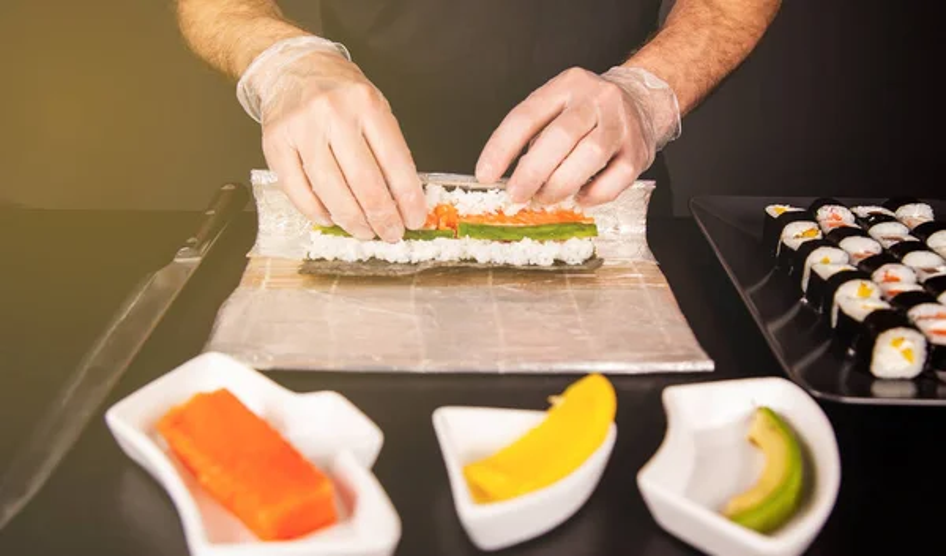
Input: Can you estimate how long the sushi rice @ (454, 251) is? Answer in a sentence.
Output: Judging from the image, the sushi rice @ (454, 251) is about 17.4 cm long.
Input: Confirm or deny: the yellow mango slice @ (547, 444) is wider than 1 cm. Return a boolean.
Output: true
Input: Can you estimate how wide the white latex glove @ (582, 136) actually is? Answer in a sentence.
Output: Side to side, the width of the white latex glove @ (582, 136) is about 8.1 cm.
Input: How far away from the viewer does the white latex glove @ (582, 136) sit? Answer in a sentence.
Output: The white latex glove @ (582, 136) sits 78.9 cm from the camera.
